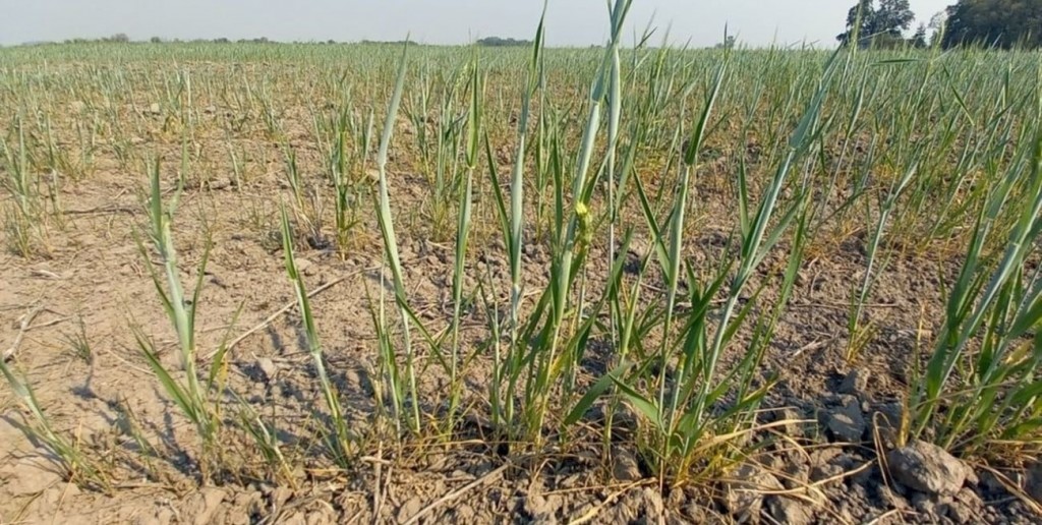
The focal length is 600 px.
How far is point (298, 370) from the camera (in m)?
0.591
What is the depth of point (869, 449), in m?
0.484
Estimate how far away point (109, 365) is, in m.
0.583
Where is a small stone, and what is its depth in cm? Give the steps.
Pixel: (926, 469)
Edge pixels: (886, 456), (965, 480)
Size in pixels = √((965 - 886)² + (480 - 456)²) = 83 px
True size ≈ 6.0 cm
Depth = focal length × true size / size in pixels = 600 × 6.0 / 83 = 43.4 cm
